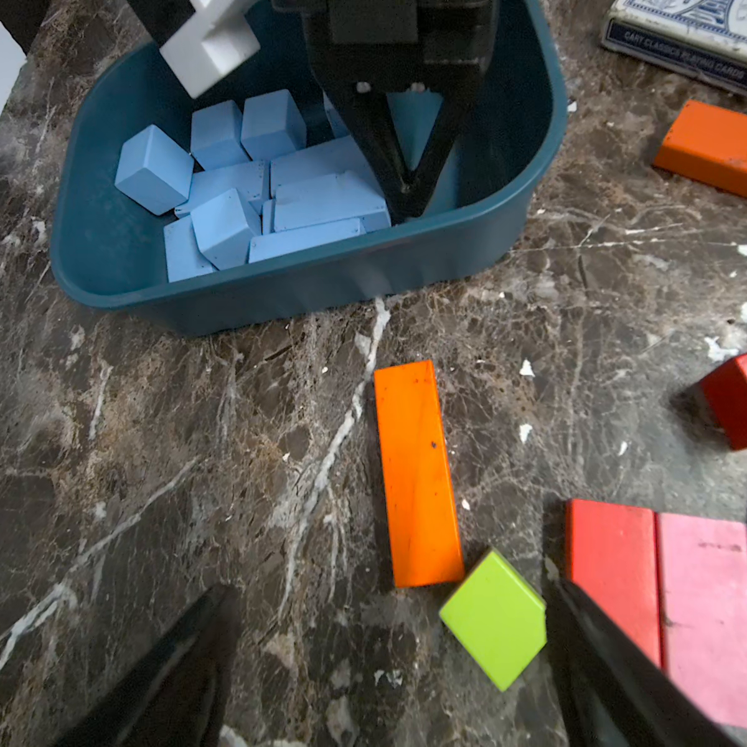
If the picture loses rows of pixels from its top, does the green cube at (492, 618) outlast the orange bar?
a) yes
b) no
a
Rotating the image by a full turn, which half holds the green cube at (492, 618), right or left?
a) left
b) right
b
